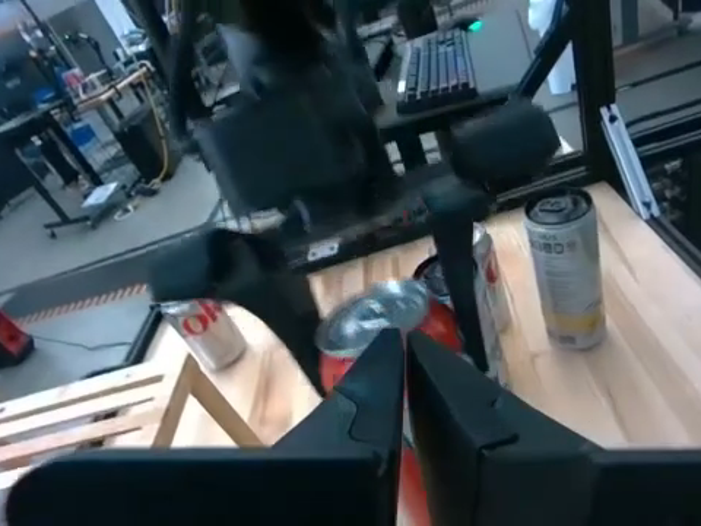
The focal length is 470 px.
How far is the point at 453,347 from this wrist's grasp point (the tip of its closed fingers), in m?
0.096

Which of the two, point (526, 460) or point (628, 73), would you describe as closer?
point (526, 460)

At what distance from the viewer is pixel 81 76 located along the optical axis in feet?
14.285

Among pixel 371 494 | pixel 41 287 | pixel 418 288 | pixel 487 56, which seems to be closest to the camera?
pixel 371 494

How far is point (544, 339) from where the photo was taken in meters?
0.484

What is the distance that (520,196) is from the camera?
26.64 inches

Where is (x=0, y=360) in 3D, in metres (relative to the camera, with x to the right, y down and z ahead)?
(-1.977, 0.549, 2.684)

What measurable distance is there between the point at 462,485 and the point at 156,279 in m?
0.187

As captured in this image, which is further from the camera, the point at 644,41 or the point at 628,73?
the point at 644,41

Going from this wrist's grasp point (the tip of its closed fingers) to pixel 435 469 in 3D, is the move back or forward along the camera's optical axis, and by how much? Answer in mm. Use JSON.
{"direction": "back", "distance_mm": 31}

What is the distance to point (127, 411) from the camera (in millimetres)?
370

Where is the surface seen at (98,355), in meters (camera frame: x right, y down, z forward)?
(-1.313, 0.484, 2.476)

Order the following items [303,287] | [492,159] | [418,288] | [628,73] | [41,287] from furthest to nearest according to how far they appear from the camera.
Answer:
[41,287]
[628,73]
[303,287]
[418,288]
[492,159]

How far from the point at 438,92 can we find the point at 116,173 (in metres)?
4.451

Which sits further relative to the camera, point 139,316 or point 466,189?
point 139,316

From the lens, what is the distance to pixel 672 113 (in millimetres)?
702

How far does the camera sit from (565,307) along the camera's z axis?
0.428 metres

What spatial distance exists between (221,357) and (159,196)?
3.816 metres

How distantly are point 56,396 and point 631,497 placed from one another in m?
0.491

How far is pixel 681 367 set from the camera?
1.328 feet

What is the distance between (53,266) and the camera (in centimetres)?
366.4

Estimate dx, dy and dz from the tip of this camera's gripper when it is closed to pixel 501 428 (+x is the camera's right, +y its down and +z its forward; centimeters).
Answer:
(0.7, 0.2, -4.8)

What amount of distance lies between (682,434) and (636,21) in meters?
3.779

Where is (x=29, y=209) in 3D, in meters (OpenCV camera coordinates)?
(-3.467, -0.576, 5.152)

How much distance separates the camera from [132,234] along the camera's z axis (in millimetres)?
3599

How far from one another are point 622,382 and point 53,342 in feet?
10.110

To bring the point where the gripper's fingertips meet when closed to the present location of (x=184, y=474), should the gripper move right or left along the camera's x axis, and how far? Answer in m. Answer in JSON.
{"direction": "left", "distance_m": 0.025}
